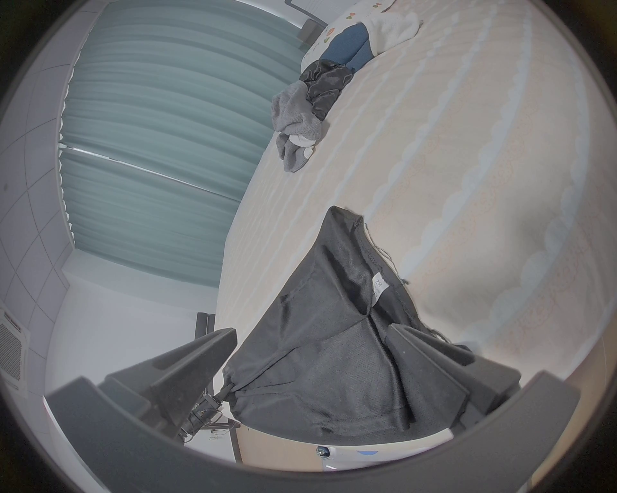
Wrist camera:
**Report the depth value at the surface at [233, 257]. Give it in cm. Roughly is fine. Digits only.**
85

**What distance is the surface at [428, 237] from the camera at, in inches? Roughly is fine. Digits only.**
5

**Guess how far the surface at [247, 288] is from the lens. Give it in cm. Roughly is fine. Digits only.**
50

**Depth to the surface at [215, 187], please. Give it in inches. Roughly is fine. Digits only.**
58

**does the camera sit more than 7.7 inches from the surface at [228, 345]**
no

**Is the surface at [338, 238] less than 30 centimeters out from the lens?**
yes

